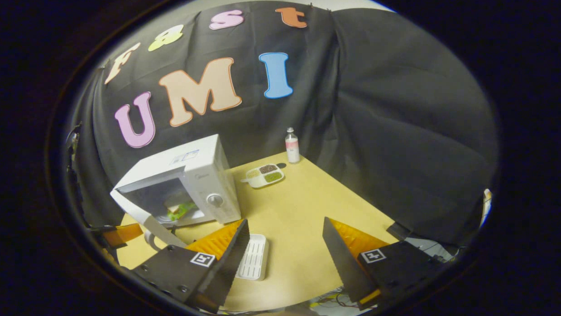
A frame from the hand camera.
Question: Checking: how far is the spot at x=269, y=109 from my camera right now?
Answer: I'd say 711 millimetres.

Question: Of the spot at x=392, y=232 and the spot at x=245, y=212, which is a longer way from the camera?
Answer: That's the spot at x=245, y=212.

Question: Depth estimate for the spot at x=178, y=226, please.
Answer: It's about 385 millimetres away.

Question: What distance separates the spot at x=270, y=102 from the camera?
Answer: 694 millimetres.

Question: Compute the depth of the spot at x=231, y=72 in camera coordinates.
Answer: 538 millimetres, roughly.

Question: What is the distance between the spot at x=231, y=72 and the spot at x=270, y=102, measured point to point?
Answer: Around 273 millimetres, point to point.

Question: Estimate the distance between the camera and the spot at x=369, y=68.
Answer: About 525 millimetres from the camera.

